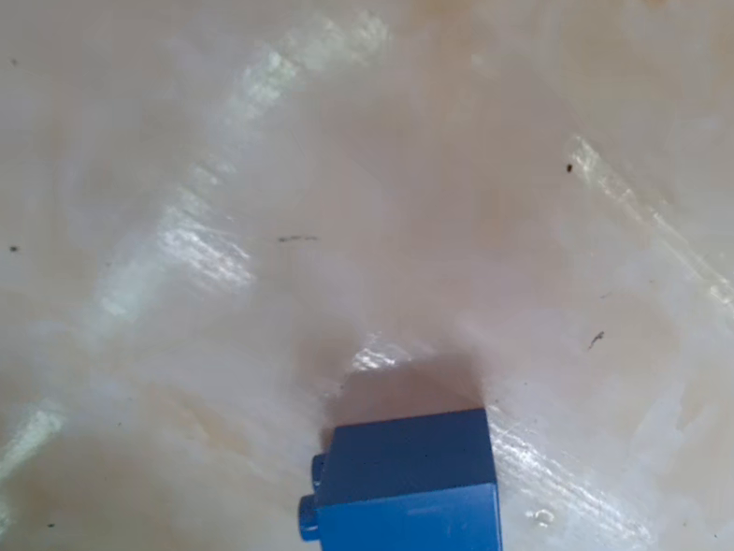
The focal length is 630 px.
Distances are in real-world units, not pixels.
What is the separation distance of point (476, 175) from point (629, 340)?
0.06 meters

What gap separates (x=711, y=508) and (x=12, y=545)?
0.18m

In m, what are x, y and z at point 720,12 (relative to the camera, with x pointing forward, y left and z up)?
(0.129, -0.079, 0.056)

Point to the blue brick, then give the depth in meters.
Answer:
(413, 520), 0.135 meters

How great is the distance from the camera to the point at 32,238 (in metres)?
0.16

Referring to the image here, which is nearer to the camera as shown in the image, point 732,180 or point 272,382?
point 732,180

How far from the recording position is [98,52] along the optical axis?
148 mm

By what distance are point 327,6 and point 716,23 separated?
0.09 meters

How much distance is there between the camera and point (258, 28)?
0.469 ft

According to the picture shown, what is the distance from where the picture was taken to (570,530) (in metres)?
0.17

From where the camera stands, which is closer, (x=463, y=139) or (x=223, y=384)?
(x=463, y=139)

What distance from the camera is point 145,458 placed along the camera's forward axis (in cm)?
17.3

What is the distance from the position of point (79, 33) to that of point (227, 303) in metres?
0.06

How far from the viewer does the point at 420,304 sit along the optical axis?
155 millimetres

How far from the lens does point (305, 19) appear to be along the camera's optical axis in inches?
5.57

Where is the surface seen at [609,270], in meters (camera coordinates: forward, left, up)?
(0.147, -0.060, 0.001)

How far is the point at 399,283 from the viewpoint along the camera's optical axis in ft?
0.51
